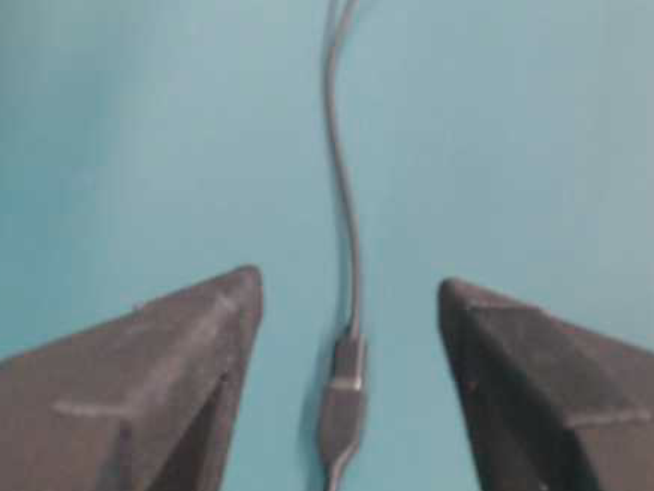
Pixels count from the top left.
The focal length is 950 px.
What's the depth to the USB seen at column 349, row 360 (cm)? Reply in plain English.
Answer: Maybe 38.5 cm.
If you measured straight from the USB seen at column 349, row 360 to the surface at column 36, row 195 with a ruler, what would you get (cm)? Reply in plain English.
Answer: Best guess: 15.0 cm.
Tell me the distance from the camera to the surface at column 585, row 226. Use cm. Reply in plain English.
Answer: Around 41.9 cm.
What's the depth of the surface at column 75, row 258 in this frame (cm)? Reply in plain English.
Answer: 39.7 cm from the camera.
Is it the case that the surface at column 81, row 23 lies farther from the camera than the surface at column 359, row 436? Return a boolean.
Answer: true
